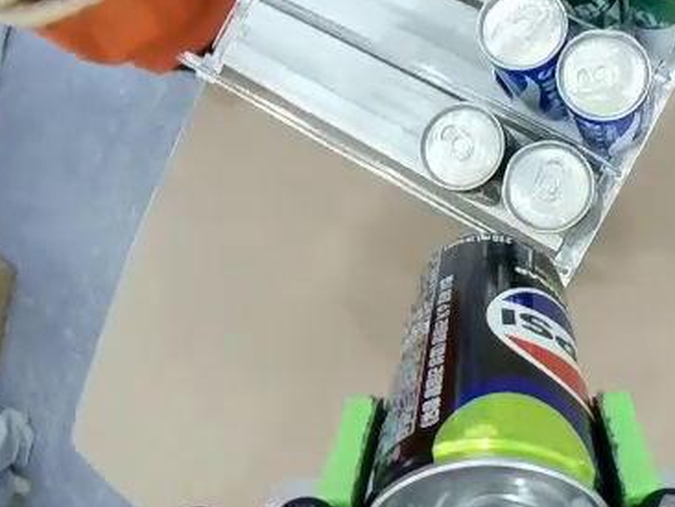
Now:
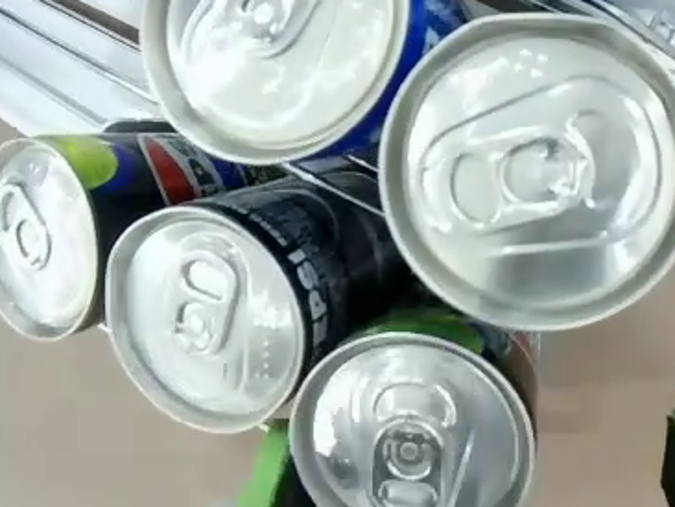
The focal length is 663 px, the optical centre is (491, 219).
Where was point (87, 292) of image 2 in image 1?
[414, 132]
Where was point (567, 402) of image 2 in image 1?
[610, 266]
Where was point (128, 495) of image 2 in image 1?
[319, 342]
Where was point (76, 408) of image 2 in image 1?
[295, 281]
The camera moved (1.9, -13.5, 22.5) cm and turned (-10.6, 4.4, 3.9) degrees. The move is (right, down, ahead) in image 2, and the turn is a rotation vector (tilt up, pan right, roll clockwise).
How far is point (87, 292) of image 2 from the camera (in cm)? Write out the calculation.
In image 1: (414, 132)
Lens distortion: too large to triangulate
Depth by eye ≈ 14.1 cm
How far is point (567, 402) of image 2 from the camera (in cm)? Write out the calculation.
In image 1: (610, 266)
Lens distortion: small
Corrected for the turn = (610, 266) rotated by (10.6, -4.4, -3.9) degrees = (557, 137)
Shift in y = 137 − 402 = -265 px
Pixels from centre = 137 − 219 = -82 px
Depth = (focal length × move down − pixels from centre × move ahead) / shift = (663 × (-13.5) − (-82) × 22.5) / (-265) = (-8950.5 − (-1845)) / (-265) = -7105.5 / (-265) = 26.8 cm
